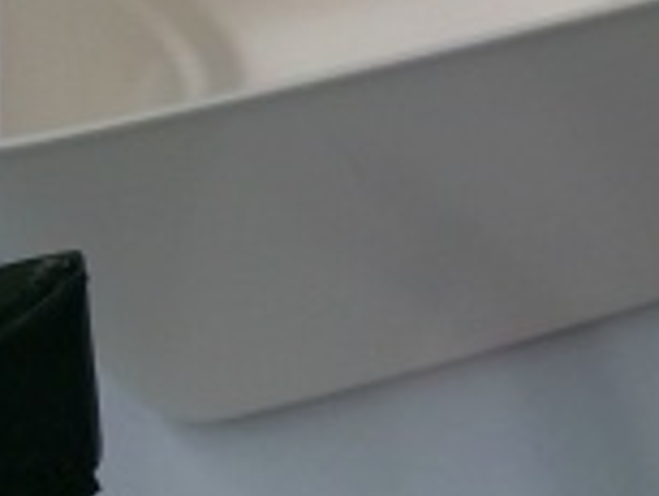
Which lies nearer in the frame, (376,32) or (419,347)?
(419,347)

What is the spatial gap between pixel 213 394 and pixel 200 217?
0.088 m

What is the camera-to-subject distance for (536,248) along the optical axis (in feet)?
0.792

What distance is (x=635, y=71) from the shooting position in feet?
0.613

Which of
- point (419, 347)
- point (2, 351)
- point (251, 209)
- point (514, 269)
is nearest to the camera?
point (2, 351)

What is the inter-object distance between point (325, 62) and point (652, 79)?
20.2cm

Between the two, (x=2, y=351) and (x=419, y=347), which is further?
(x=419, y=347)

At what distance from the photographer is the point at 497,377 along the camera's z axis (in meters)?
0.293

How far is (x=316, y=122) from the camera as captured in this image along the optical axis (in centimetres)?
18.1

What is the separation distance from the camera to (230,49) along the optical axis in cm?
37.7

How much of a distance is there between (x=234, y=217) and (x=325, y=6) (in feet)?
0.642

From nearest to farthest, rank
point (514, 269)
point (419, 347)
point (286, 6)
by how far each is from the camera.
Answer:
1. point (514, 269)
2. point (419, 347)
3. point (286, 6)

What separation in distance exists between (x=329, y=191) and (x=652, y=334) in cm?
14.3

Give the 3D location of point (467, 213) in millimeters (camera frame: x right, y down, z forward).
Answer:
(33, -8, 220)

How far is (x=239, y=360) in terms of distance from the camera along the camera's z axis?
10.21 inches

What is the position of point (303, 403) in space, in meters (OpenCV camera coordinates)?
(-0.007, 0.048, 0.299)

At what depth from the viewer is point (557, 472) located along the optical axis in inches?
10.77

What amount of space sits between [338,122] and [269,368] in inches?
4.06

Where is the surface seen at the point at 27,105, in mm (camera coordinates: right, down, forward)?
(-86, -41, 283)

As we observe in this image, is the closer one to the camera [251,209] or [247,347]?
[251,209]

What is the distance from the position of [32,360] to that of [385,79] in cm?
10.6

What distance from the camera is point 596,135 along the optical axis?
20.3cm

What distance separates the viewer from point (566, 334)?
0.297m
